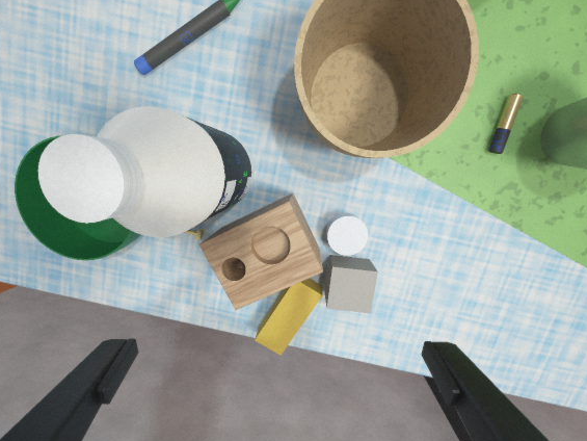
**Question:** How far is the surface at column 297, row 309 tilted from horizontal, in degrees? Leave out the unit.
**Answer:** 0

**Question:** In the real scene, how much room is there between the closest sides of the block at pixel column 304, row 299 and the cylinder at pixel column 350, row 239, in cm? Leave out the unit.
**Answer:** 3.8

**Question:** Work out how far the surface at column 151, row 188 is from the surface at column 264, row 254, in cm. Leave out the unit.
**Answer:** 11.7

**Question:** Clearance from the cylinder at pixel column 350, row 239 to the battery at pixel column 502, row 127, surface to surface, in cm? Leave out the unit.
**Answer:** 11.6

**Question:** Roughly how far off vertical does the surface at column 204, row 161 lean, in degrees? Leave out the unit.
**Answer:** 29

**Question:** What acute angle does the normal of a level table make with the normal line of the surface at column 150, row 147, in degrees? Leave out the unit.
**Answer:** 61

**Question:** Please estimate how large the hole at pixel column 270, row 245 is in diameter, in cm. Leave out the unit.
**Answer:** 2.8

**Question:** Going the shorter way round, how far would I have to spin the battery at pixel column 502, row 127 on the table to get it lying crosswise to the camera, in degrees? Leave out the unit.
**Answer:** 77

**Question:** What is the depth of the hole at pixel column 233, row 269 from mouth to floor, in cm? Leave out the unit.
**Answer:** 2.9

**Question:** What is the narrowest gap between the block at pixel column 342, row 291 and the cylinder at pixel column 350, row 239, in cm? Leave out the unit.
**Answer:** 0.6

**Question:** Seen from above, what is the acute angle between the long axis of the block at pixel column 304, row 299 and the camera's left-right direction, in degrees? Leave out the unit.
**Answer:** 58

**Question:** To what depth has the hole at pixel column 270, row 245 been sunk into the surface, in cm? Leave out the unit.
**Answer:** 1.0

